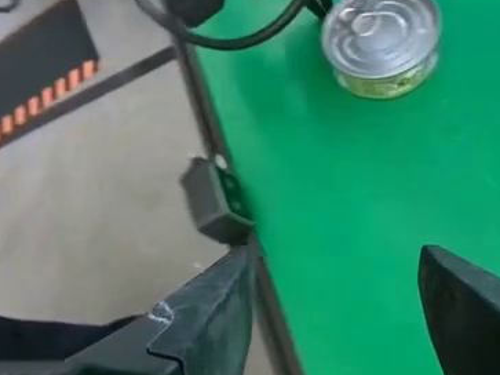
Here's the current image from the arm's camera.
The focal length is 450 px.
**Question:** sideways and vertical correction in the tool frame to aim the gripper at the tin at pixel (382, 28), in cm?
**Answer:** right 4.5 centimeters; up 5.6 centimeters

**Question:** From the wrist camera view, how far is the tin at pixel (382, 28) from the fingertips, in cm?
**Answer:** 26.4 centimeters

